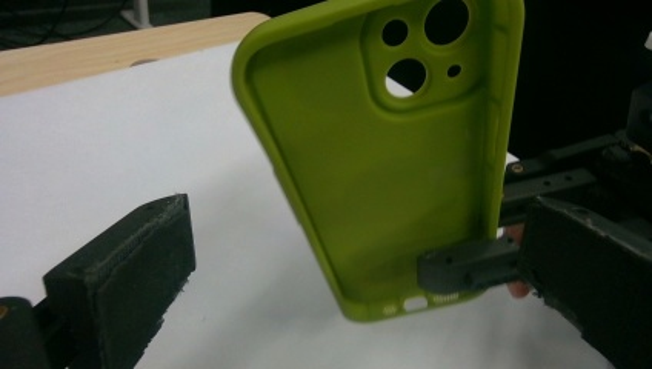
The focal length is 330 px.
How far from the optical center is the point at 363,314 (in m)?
0.168

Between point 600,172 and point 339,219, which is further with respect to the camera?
point 600,172

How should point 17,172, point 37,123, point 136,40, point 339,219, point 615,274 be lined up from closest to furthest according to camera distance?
point 615,274
point 339,219
point 17,172
point 37,123
point 136,40

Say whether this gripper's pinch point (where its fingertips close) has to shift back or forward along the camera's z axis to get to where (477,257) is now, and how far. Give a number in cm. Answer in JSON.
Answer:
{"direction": "forward", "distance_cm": 2.0}

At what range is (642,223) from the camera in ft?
0.450

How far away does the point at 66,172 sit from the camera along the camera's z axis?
234 millimetres

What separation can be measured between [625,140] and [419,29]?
0.140 metres

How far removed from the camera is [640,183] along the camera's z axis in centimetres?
14.5

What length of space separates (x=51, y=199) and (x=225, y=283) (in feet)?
0.421

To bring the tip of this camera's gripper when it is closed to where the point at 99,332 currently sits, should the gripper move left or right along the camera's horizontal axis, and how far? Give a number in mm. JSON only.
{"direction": "left", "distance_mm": 48}

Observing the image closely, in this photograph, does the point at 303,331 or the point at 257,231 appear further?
the point at 257,231

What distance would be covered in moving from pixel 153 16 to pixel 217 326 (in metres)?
1.908

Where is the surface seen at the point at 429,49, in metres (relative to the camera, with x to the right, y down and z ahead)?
(0.032, -0.042, 0.104)

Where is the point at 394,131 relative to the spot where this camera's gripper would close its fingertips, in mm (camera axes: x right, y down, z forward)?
(14, -26, 1)

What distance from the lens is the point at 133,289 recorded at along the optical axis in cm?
6.4

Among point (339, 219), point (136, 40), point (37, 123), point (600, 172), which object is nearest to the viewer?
point (339, 219)

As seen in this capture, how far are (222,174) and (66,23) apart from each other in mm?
1711

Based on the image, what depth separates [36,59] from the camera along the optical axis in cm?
32.8

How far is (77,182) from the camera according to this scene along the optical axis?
0.232 meters

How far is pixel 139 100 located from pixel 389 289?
274mm

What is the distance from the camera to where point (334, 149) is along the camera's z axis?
11.9 centimetres

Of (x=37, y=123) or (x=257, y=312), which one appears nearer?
(x=257, y=312)

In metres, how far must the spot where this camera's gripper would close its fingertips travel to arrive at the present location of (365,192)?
0.016

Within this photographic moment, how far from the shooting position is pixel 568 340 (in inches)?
10.46

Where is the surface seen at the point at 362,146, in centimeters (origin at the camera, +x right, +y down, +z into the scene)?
(1.3, -1.3, 11.8)

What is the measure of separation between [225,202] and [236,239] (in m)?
0.034

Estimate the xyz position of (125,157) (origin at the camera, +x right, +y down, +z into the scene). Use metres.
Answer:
(-0.155, -0.021, 0.257)
